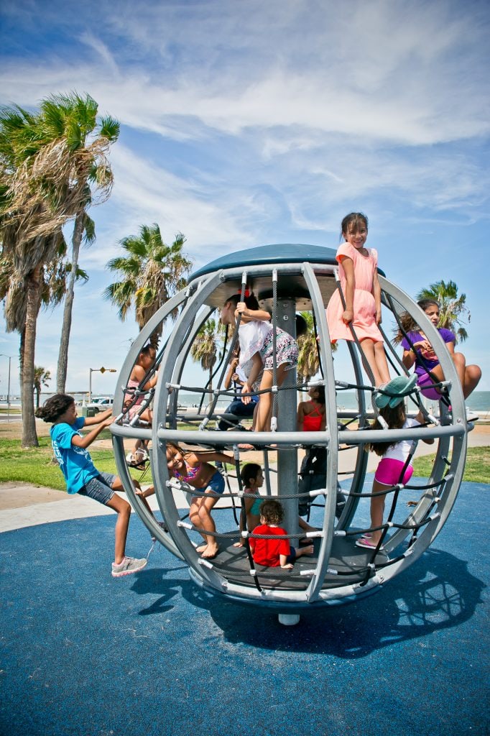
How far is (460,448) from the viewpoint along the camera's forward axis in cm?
327

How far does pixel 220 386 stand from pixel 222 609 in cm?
198

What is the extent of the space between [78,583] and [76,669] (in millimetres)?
1506

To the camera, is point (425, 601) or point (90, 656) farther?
point (425, 601)

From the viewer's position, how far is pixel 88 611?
3.98 metres

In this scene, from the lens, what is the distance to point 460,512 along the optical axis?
24.0 feet

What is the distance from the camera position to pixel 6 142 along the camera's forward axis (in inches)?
495

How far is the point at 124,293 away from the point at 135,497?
14.5m

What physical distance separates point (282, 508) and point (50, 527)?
3.85 meters

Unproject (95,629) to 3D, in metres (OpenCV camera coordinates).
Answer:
(-1.12, 1.97, 3.67)

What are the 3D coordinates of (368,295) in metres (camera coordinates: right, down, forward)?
(0.84, -0.49, 3.35)

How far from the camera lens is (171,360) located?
312 centimetres

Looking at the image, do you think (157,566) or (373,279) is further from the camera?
(157,566)

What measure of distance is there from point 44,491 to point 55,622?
5.27 m

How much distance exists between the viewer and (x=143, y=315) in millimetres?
16594

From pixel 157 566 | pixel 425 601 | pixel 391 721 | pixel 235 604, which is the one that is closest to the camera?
pixel 391 721

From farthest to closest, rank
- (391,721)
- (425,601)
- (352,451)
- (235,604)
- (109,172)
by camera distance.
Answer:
(352,451) > (109,172) > (425,601) > (235,604) > (391,721)

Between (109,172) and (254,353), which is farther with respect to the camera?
(109,172)

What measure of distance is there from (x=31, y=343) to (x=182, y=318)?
1166cm

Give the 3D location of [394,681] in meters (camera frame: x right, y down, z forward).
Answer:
(0.91, 1.91, 2.98)

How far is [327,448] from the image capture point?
2.71 metres

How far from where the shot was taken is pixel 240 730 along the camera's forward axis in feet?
8.36

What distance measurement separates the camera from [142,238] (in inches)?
687
